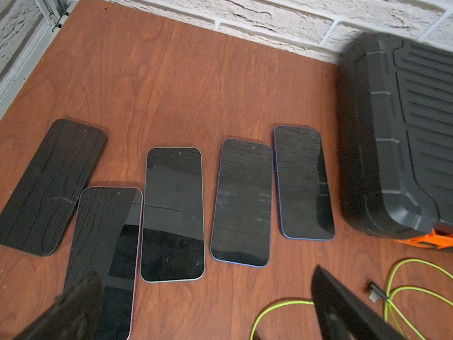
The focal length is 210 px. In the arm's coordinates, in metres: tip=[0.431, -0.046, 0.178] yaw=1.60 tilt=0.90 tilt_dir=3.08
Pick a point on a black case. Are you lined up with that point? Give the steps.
Black case: at (423, 143)
Spot straight below the gripper: (193, 265)
Error right in the picture ≈ 0.270 m
Error up in the picture ≈ 0.121 m
Picture right, in the arm's axes = (cos(yaw), sin(yaw)) = (cos(1.60), sin(1.60)) = (-0.029, 1.000)
Picture up, in the arm's axes = (-sin(yaw), cos(yaw)) = (-1.000, -0.029)
Move = error right × picture right + error up × picture up = 0.270 × (-0.029, 1.000) + 0.121 × (-1.000, -0.029) = (-0.129, 0.266) m
New position = tip + move = (0.431, -0.046) + (-0.129, 0.266) = (0.302, 0.220) m
Length of the move = √((-0.129)² + 0.266²) = 0.296 m
Lined up (within 0.02 m)? 0.296 ≥ 0.02, so no
